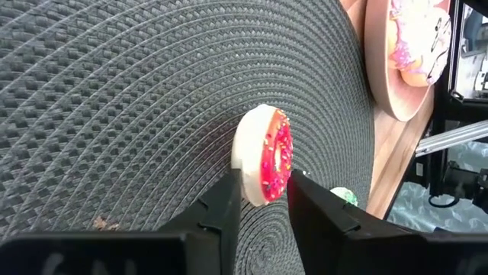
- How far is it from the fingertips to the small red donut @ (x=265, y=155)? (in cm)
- 1.4cm.
